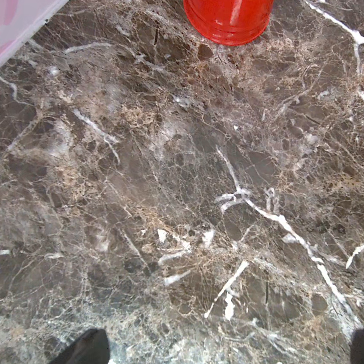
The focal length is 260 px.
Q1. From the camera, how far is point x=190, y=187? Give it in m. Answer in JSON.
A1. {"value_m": 0.239}

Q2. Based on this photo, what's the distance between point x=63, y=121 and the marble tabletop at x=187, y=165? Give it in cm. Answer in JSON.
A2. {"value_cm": 11.5}

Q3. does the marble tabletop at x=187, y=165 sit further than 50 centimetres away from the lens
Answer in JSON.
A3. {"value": false}

